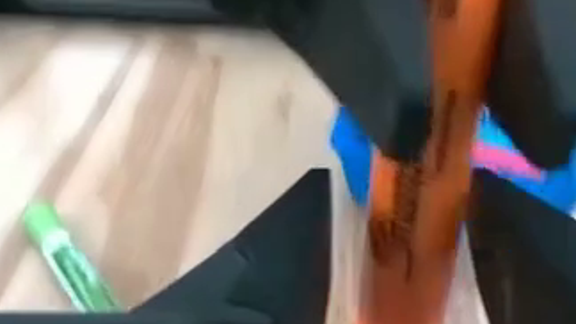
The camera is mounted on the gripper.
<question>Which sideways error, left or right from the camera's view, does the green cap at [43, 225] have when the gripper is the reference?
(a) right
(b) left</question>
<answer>b</answer>
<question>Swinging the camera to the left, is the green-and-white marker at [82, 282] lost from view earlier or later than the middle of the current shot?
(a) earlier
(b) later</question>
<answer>b</answer>
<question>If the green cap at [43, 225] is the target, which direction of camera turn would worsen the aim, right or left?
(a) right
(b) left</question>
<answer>a</answer>
